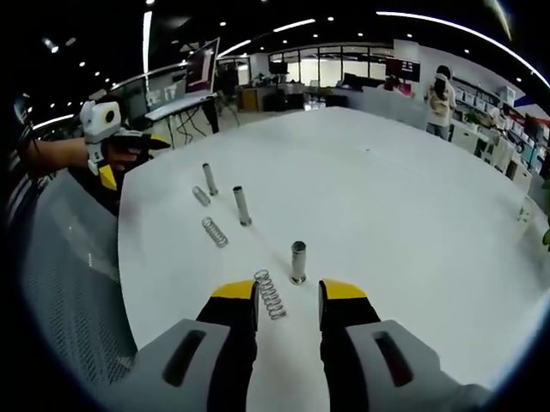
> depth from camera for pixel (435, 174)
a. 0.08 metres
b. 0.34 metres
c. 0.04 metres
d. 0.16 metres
b. 0.34 metres
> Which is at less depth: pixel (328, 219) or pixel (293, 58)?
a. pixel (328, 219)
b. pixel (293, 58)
a. pixel (328, 219)
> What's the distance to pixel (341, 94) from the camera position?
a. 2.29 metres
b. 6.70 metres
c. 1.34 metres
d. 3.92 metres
d. 3.92 metres
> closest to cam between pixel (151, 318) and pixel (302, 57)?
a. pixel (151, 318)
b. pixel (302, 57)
a. pixel (151, 318)
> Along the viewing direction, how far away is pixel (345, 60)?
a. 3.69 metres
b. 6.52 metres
a. 3.69 metres
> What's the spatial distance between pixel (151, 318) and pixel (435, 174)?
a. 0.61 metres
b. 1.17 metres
a. 0.61 metres
